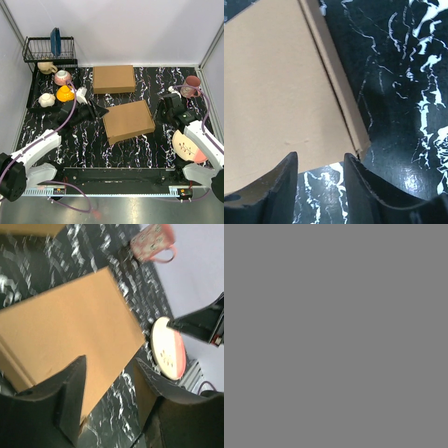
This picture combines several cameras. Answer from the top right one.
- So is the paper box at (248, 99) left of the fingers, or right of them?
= left
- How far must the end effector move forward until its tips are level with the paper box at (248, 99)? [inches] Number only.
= 4.0
